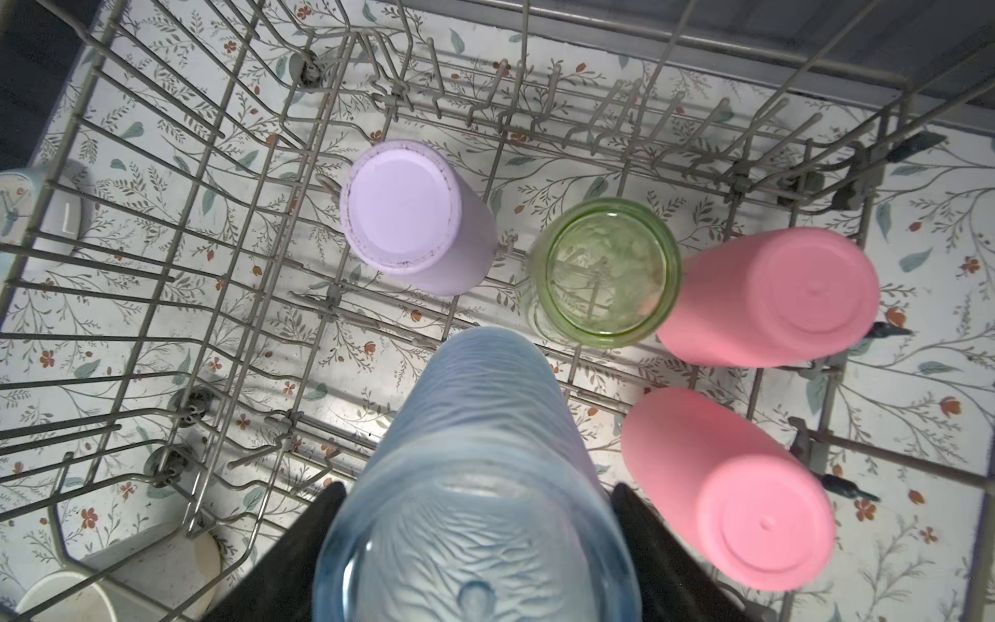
Looking at the picture, what's the actual width of the green tumbler, in centimetres?
Answer: Approx. 6.0 cm
Depth estimate for the pink cup, please. Use centimetres.
Answer: Approx. 16.8 cm
Estimate the real-world distance between the pink cup near (770, 296) and the green tumbler near (602, 272). Use centimetres.
Answer: Approx. 9.0 cm
